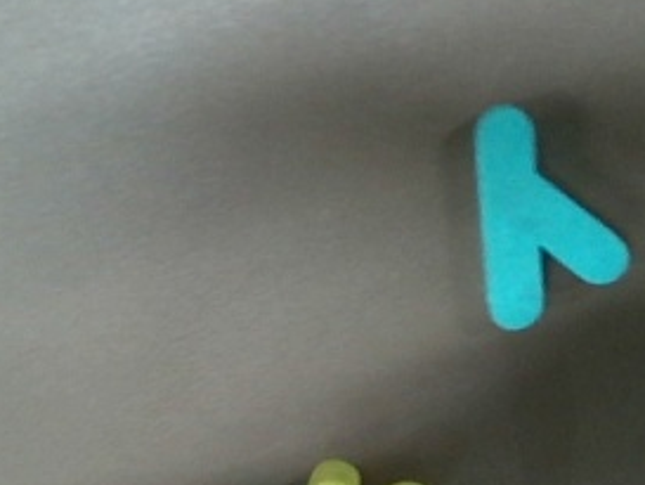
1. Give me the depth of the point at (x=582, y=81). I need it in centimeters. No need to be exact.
14 cm.
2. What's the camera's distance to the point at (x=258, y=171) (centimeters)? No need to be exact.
15 cm.
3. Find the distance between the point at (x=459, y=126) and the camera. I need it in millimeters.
146 mm.
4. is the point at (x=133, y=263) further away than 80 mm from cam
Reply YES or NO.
YES.
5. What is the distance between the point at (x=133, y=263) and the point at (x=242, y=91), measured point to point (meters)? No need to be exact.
0.03 m.
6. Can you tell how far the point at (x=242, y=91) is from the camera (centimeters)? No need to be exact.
15 cm.
